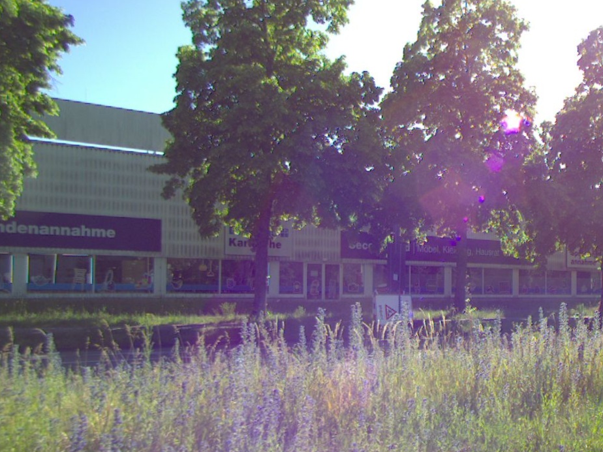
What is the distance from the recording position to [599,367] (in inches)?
251

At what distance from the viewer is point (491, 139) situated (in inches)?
1129

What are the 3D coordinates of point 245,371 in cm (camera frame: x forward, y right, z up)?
(533, -43, -113)

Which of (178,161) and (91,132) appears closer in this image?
(178,161)

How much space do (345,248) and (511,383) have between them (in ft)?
101

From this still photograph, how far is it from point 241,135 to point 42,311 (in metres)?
8.63

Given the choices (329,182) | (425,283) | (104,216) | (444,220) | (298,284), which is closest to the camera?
(329,182)

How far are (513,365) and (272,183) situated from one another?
19.4 m

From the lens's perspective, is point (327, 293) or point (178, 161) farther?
point (327, 293)

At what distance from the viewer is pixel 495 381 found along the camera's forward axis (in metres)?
6.39

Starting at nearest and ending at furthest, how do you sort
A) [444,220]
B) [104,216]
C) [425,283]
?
[444,220] → [104,216] → [425,283]

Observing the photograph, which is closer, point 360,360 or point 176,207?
point 360,360

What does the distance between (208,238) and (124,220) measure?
3.90 metres

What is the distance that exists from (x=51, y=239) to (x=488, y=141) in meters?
20.3

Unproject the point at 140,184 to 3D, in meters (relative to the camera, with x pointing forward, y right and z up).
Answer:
(32.73, -7.35, 1.80)

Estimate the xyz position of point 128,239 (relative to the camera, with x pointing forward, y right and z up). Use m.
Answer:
(32.33, -7.81, -0.64)

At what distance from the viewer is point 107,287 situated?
31.9 metres

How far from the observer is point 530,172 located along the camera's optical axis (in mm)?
26083

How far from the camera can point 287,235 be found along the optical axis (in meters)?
35.2

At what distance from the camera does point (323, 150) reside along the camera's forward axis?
24319mm

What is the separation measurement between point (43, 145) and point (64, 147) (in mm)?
823

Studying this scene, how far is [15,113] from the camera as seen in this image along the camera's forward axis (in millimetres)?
23366

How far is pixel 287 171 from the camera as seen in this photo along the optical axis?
73.2 feet
